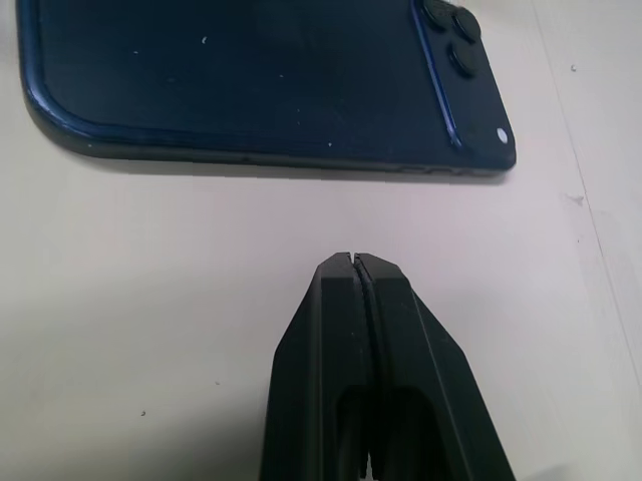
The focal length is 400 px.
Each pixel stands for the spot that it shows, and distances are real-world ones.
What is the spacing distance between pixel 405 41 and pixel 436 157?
0.173ft

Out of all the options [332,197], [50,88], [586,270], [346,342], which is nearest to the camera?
[346,342]

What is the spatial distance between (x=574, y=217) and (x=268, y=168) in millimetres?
160

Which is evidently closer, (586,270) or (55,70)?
(55,70)

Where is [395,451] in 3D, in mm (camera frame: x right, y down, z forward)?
(12, 33, 61)

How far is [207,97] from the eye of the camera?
104 millimetres

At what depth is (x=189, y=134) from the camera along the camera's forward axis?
9.9 centimetres

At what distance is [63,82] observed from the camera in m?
0.089

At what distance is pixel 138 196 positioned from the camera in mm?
95

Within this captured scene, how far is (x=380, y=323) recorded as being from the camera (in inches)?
2.62

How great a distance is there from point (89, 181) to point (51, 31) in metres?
0.036

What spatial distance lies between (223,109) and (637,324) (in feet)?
0.706

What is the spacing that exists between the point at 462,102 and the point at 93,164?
0.468 ft

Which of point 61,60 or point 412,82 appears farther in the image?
point 412,82

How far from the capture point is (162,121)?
97 millimetres

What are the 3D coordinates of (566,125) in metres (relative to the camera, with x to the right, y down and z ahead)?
(0.139, -0.064, 0.218)

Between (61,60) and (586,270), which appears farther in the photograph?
(586,270)

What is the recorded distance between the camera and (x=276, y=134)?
0.365 feet

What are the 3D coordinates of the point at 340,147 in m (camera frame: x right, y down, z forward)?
(0.008, -0.029, 0.122)

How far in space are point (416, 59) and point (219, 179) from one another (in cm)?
10.5

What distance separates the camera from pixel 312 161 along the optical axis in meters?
0.117

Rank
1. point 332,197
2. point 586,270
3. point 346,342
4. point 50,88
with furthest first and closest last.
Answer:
point 586,270 → point 332,197 → point 50,88 → point 346,342

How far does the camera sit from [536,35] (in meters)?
0.235
